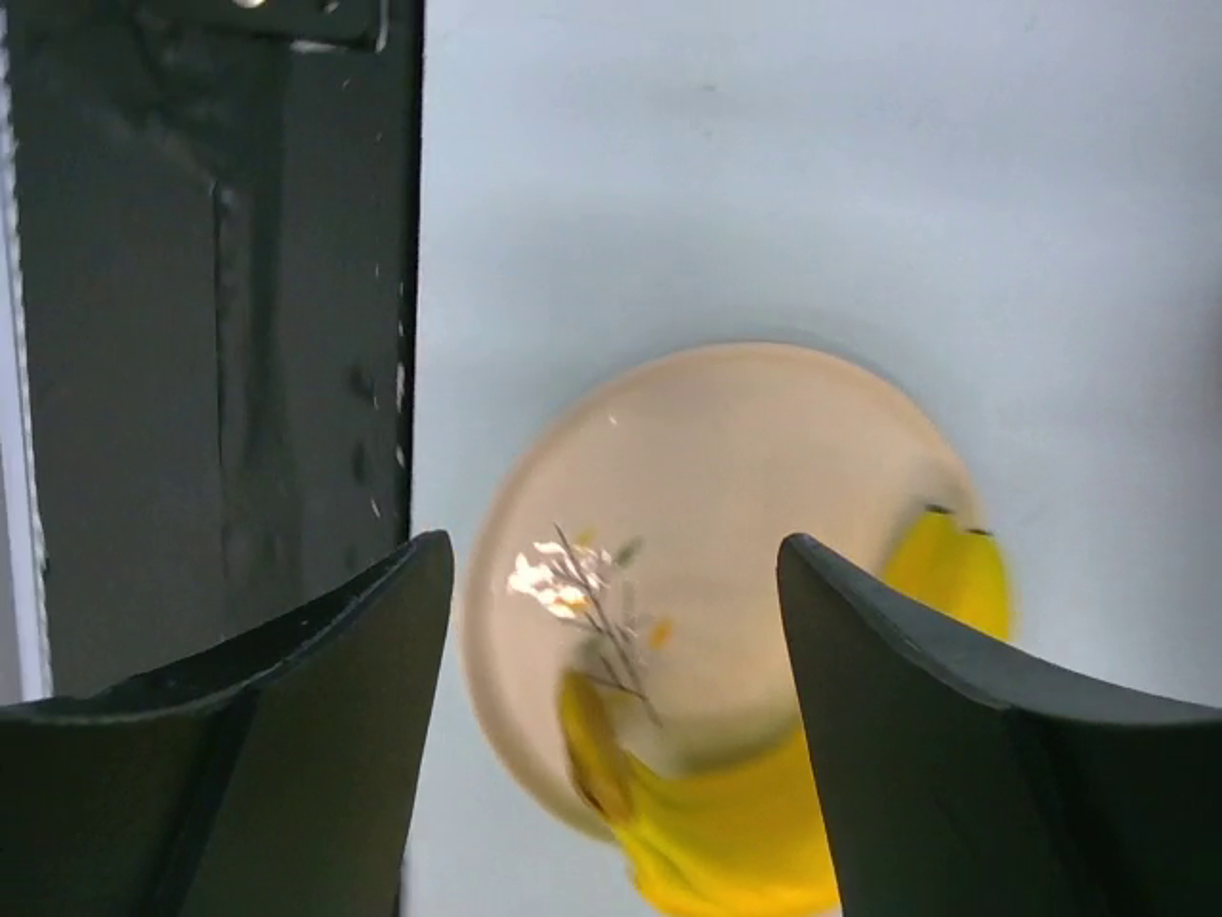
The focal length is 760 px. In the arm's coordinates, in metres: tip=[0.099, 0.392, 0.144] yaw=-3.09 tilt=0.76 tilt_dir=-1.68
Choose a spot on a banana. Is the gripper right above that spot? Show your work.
Banana: at (726, 851)
Going straight down, the gripper lands at: (558, 449)
Offset right in the image ≈ 0.049 m
Offset up in the image ≈ -0.126 m
Image right, in the arm's axes = (cos(yaw), sin(yaw)) = (cos(-3.09), sin(-3.09)) = (-0.999, -0.052)
Image up, in the arm's axes = (-sin(yaw), cos(yaw)) = (0.052, -0.999)
Move = offset right · image right + offset up · image up = 0.049 · (-0.999, -0.052) + (-0.126) · (0.052, -0.999) = (-0.056, 0.123) m
New position = tip + move = (0.099, 0.392) + (-0.056, 0.123) = (0.043, 0.515) m
Length of the move = √((-0.056)² + 0.123²) = 0.135 m
Lined up (within 0.02 m)? 0.135 ≥ 0.02, so no
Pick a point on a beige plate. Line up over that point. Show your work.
Beige plate: at (726, 459)
Going straight down, the gripper lands at: (558, 449)
Offset right in the image ≈ 0.065 m
Offset up in the image ≈ -0.005 m
Image right, in the arm's axes = (cos(yaw), sin(yaw)) = (cos(-3.09), sin(-3.09)) = (-0.999, -0.052)
Image up, in the arm's axes = (-sin(yaw), cos(yaw)) = (0.052, -0.999)
Move = offset right · image right + offset up · image up = 0.065 · (-0.999, -0.052) + (-0.005) · (0.052, -0.999) = (-0.065, 0.002) m
New position = tip + move = (0.099, 0.392) + (-0.065, 0.002) = (0.034, 0.394) m
Length of the move = √((-0.065)² + 0.002²) = 0.065 m
Lined up before the move (within 0.02 m)? 0.065 ≥ 0.02, so no
